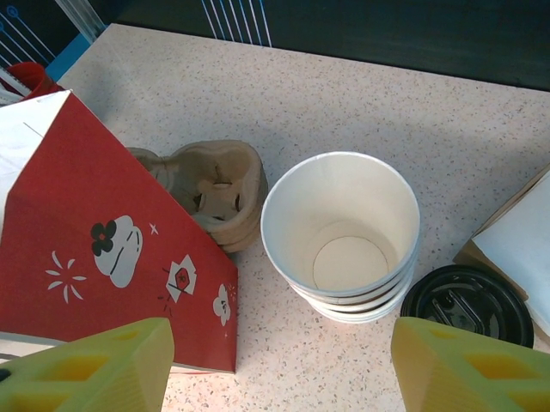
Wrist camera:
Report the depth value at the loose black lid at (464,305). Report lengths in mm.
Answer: 278
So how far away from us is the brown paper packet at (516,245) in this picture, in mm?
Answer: 302
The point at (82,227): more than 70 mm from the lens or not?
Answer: yes
